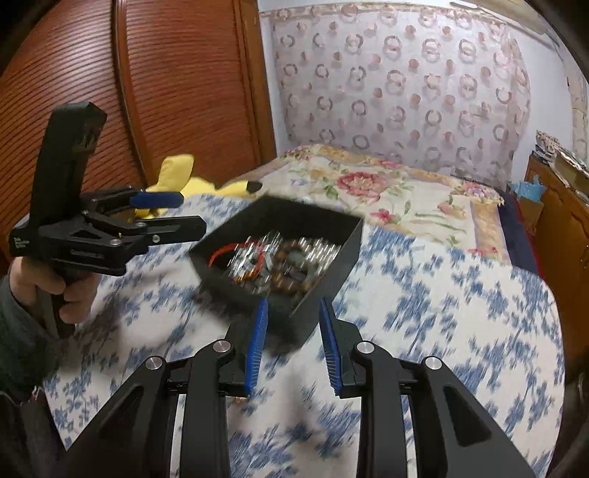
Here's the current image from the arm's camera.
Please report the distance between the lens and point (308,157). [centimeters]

approximately 123.0 cm

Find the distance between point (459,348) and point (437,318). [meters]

approximately 0.038 m

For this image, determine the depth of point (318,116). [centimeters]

approximately 184.6 cm

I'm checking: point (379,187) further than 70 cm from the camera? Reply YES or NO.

YES

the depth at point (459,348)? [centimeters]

approximately 14.7 cm

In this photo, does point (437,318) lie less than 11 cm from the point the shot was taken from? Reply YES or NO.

NO

